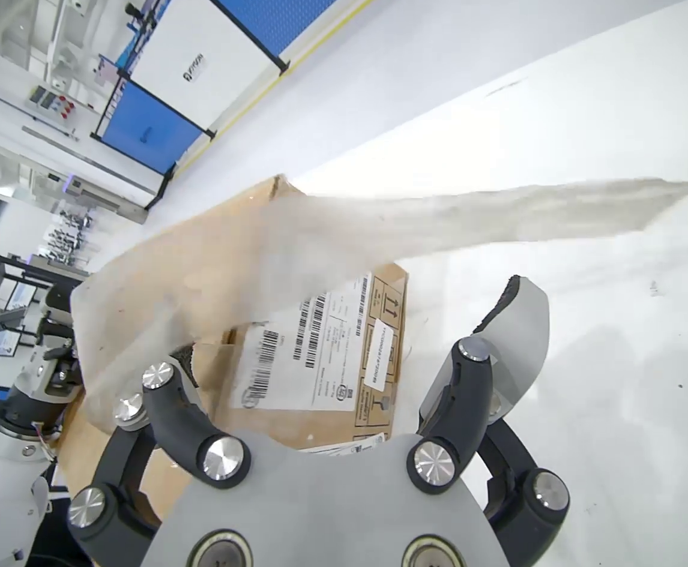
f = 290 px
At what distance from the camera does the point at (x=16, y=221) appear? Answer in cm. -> 393 cm
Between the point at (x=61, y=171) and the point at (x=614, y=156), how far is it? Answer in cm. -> 575 cm
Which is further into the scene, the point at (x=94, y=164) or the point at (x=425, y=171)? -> the point at (x=94, y=164)
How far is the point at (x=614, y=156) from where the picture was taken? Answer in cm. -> 19 cm
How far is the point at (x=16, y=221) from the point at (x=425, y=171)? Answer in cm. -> 633 cm
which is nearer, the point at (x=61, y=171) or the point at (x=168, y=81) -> the point at (x=168, y=81)
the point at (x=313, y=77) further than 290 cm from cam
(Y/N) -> N
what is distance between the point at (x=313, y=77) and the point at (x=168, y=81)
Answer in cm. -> 187 cm
